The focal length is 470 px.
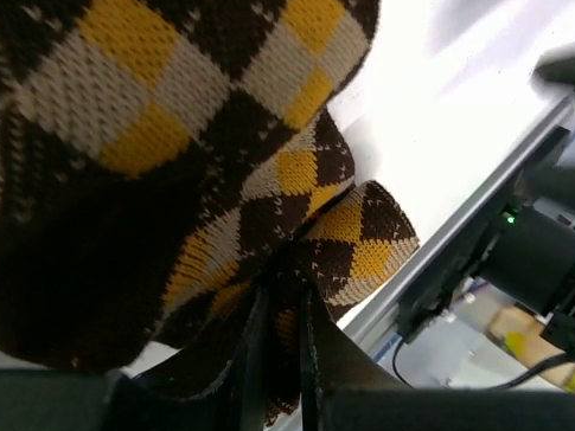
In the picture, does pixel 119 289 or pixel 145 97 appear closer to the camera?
pixel 145 97

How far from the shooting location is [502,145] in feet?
0.91

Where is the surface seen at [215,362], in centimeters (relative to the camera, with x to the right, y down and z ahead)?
(-1.3, 2.7, 8.4)

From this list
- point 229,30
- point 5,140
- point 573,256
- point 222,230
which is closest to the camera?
point 5,140

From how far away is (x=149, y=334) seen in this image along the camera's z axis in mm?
95

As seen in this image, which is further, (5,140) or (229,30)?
(229,30)

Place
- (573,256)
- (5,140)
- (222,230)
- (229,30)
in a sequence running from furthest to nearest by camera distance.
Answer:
(573,256) > (222,230) > (229,30) > (5,140)

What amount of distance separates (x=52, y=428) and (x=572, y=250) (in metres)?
0.33

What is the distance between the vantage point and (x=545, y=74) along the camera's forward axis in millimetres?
119

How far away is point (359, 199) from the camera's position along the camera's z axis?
0.14 meters

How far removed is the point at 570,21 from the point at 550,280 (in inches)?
6.06

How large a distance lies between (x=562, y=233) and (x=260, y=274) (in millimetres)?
254

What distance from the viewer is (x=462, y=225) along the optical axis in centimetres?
30.2

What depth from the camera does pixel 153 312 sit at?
9.4 cm

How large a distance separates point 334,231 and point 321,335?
4.9cm

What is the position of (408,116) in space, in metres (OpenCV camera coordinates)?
(0.046, -0.037, 0.175)

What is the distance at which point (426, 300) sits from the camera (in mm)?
294

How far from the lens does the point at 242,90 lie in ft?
0.25

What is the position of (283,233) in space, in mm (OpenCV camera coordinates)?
(-1, 5, 120)

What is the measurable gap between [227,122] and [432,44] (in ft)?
0.36

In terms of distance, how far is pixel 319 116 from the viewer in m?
0.12

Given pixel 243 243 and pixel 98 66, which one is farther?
pixel 243 243

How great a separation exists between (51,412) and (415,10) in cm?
14.3
